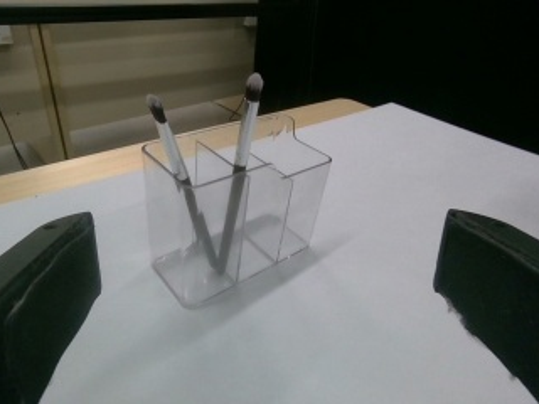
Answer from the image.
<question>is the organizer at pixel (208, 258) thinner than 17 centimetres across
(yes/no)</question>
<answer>yes</answer>
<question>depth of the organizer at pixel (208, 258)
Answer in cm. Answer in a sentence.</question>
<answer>The distance from the camera to the organizer at pixel (208, 258) is 23.6 centimetres.</answer>
